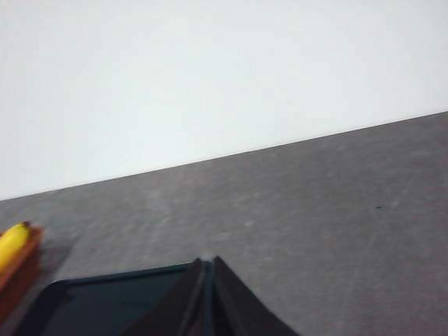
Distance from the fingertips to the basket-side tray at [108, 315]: 0.37 m.
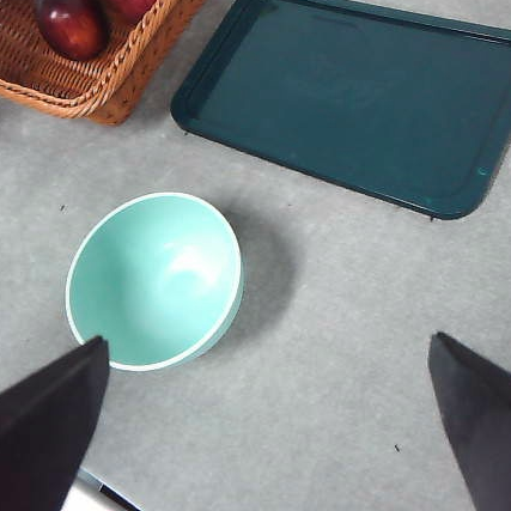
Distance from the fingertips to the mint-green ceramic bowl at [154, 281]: 0.29 m.
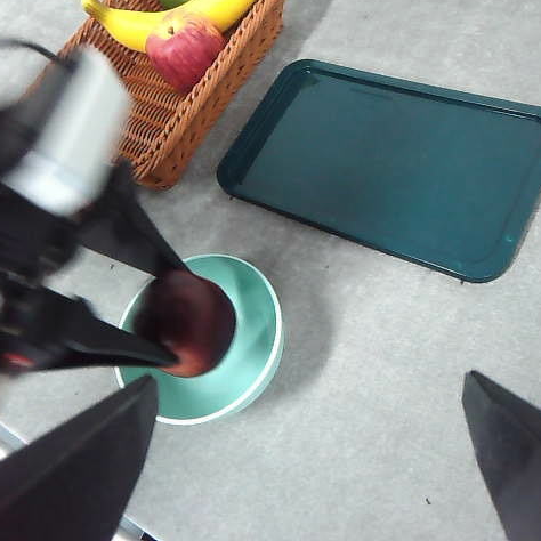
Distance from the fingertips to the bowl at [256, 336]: 0.27 m.
